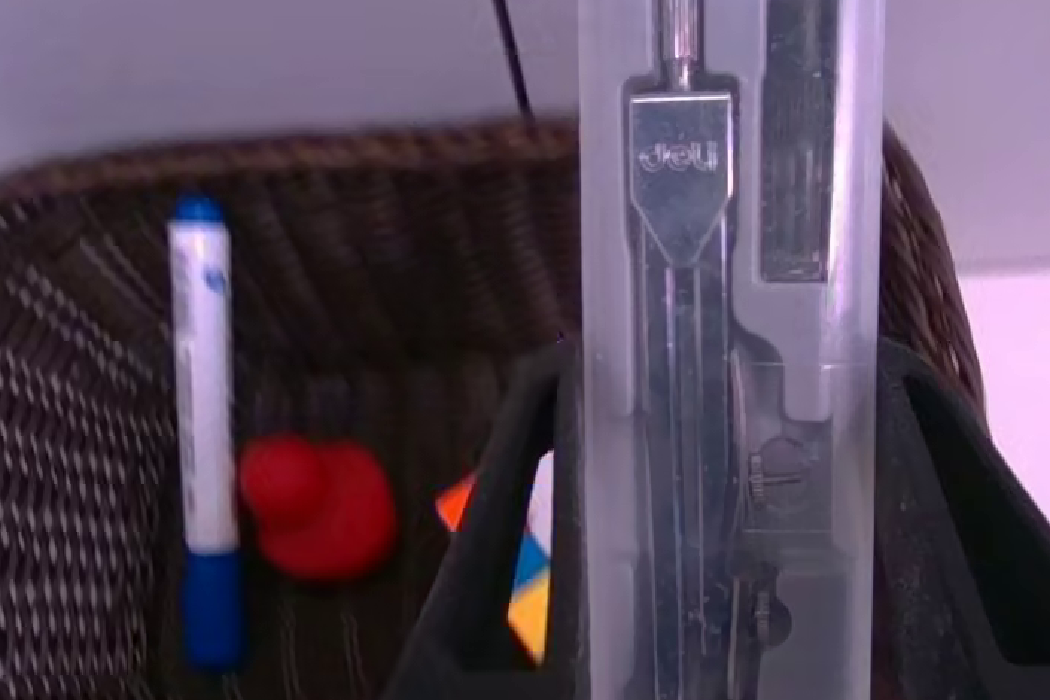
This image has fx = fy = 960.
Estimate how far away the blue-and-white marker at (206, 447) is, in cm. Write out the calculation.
Real size ≈ 14.7 cm
Opposite edges: (197, 197), (215, 670)
Size in the image = √((215 - 197)² + (670 - 197)²) = 473 px
Distance from the camera = focal length × real size / size in the image = 960 × 14.7 / 473 = 29.8 cm
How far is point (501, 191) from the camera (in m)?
0.297
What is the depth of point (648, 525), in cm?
11.8
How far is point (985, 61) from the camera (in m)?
0.278
